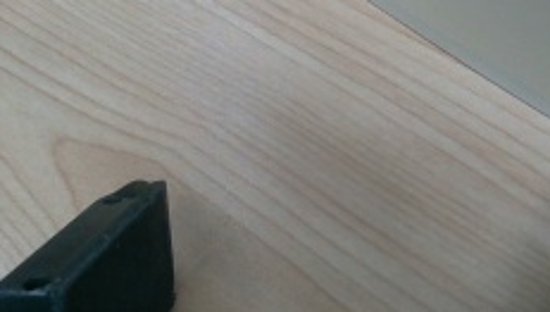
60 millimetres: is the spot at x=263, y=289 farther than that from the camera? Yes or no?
Yes.
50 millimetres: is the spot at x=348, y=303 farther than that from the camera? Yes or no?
Yes.
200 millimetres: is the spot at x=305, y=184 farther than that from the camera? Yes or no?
No.
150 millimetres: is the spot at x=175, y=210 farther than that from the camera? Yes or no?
No.
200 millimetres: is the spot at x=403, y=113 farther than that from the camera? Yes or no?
No.
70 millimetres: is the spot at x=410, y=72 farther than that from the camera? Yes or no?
Yes.
